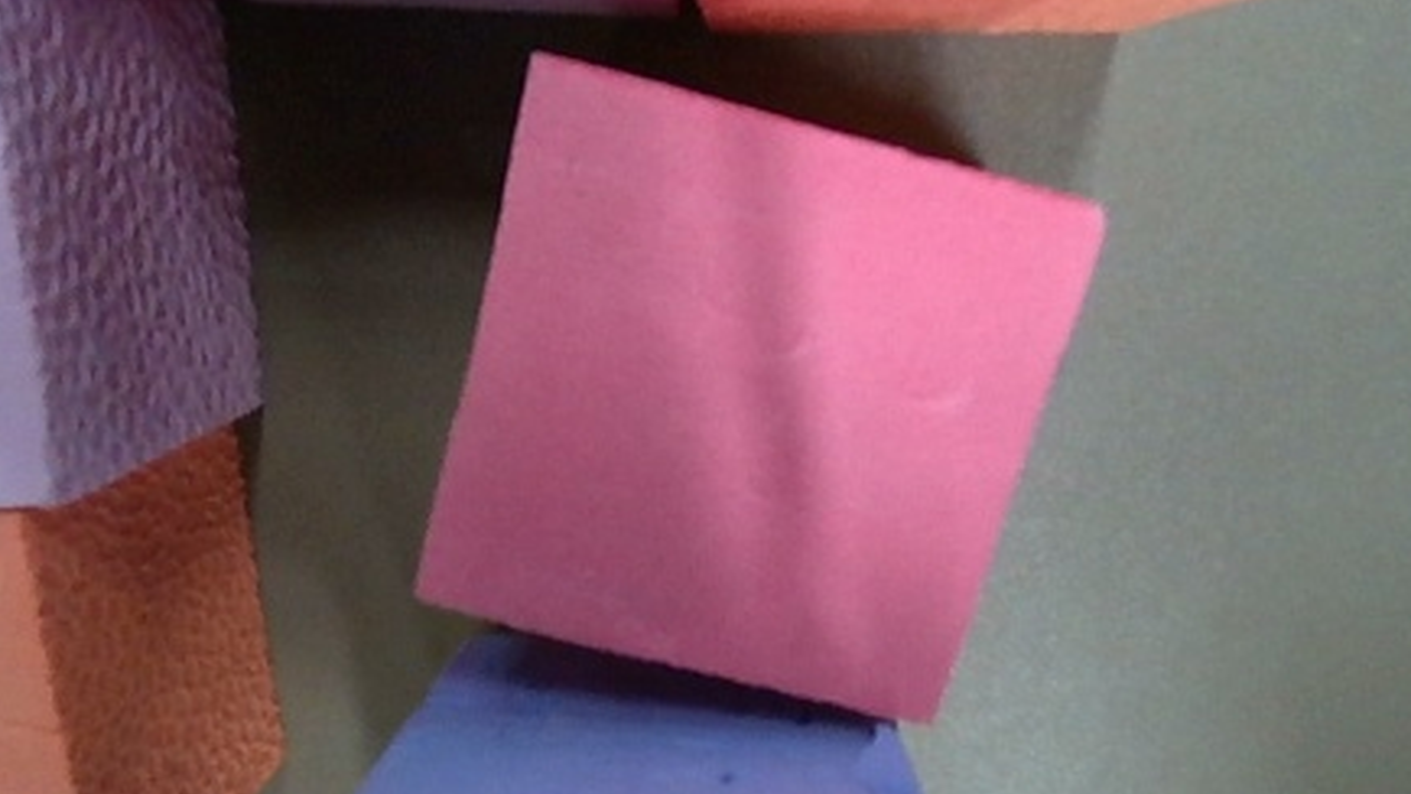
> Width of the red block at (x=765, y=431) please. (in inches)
2.3 in
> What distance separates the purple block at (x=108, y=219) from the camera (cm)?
14.5 cm
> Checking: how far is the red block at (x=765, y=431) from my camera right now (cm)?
13.2 cm
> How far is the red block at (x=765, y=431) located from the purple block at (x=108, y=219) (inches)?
3.2 in
